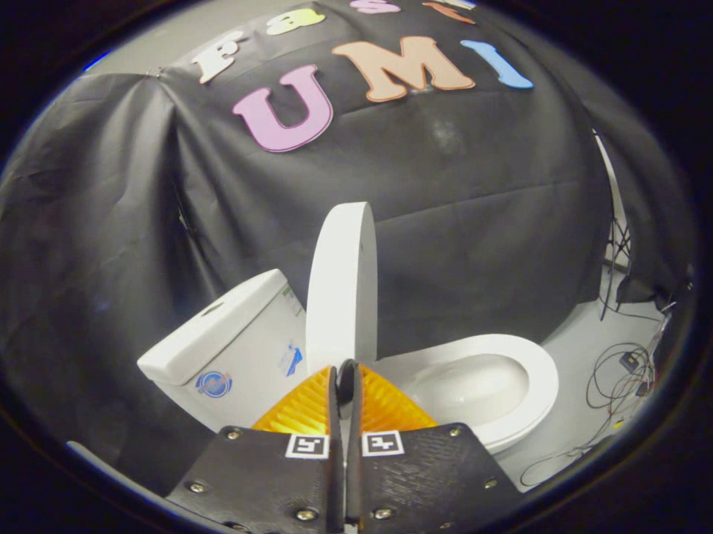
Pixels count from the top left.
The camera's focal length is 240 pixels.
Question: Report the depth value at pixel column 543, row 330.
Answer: Approximately 28.6 in.

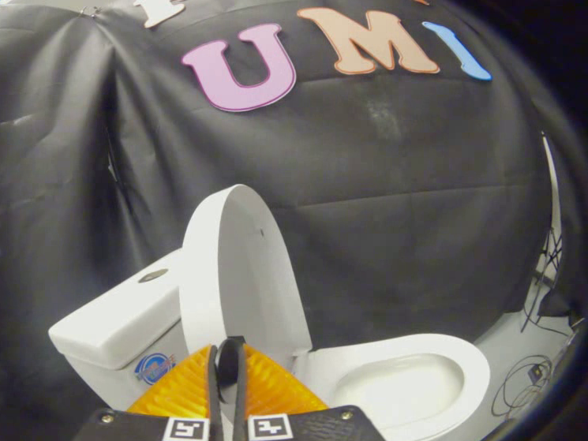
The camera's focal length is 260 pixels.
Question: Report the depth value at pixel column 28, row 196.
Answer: Approximately 12.8 in.

